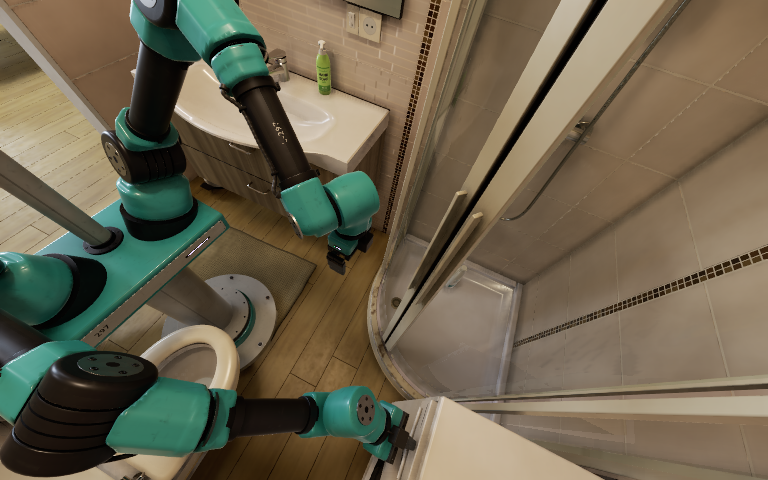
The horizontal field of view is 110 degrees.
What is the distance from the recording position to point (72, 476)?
717 millimetres

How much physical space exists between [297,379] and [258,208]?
44.38 inches

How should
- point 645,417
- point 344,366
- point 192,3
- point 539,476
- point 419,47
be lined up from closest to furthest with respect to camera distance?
point 192,3 → point 645,417 → point 539,476 → point 419,47 → point 344,366

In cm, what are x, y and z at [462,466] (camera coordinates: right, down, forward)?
(16.4, 47.3, 56.3)

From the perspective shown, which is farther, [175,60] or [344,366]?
[344,366]

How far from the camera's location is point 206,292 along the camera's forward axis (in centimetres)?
108.4

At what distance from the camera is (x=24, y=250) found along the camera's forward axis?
1510 mm

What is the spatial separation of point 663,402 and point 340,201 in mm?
511

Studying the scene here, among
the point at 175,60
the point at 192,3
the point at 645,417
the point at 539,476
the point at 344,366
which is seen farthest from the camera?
the point at 344,366

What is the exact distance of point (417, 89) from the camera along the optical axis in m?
1.027

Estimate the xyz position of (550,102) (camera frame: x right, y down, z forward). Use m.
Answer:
(0.165, -0.137, 0.268)

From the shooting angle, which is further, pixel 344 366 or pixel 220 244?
pixel 220 244

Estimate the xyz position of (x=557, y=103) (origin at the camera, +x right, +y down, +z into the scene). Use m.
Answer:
(0.169, -0.133, 0.262)

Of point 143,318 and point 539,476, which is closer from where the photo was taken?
point 539,476

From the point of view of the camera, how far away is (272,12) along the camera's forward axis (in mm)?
1036

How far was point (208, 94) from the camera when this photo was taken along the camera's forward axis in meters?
1.148

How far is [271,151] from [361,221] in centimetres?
17.9

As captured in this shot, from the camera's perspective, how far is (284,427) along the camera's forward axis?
0.470m

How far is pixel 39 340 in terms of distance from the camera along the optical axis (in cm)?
38.3

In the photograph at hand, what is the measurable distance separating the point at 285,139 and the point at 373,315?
3.829 ft

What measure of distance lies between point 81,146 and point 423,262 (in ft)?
8.944

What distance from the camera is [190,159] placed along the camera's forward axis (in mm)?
1436

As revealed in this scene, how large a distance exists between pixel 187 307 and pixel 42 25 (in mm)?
1206
